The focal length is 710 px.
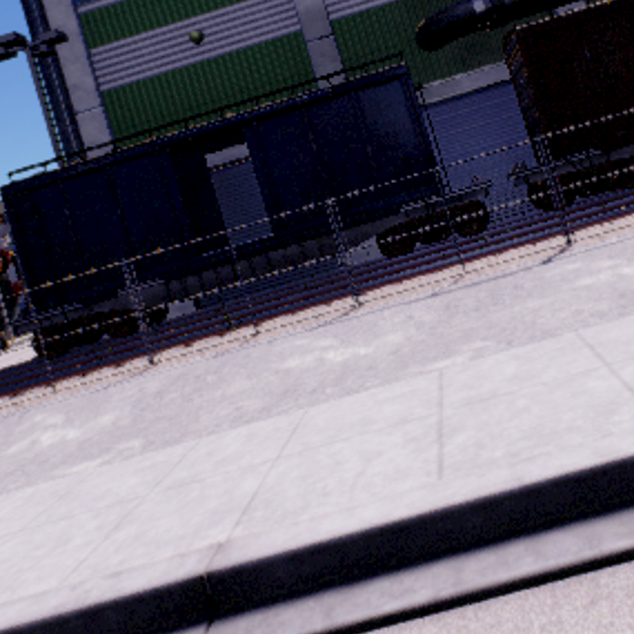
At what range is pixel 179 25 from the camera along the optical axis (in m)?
23.0

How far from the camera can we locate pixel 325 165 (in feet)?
58.6

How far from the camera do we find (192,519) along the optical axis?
492cm

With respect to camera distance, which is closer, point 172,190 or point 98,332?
point 172,190

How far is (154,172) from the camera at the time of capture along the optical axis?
18.6m

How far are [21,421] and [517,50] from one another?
13.7 metres

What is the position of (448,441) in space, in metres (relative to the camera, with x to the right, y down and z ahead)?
(0.85, 0.76, 4.67)

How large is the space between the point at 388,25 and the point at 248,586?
20964mm

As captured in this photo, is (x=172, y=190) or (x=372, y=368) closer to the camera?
(x=372, y=368)

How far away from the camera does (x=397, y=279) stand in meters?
14.4

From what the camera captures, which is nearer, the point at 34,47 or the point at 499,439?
the point at 499,439

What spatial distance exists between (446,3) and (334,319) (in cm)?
1342

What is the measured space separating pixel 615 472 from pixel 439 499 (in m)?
0.89

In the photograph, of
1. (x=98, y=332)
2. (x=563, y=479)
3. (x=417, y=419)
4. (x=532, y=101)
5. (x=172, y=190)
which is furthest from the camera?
(x=98, y=332)

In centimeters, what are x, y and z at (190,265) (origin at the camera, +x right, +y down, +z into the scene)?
(-316, -143, 1873)

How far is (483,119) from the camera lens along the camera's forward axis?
22021 mm

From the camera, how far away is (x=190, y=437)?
937cm

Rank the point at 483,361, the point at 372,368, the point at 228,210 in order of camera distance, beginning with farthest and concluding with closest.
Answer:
the point at 228,210 → the point at 372,368 → the point at 483,361

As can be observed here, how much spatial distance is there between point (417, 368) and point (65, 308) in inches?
522

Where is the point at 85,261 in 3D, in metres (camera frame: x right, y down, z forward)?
(-5.90, -1.60, 19.37)

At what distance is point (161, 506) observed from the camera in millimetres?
5416

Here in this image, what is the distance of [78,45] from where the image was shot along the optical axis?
23.4 meters

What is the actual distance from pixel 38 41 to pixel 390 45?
11.3m
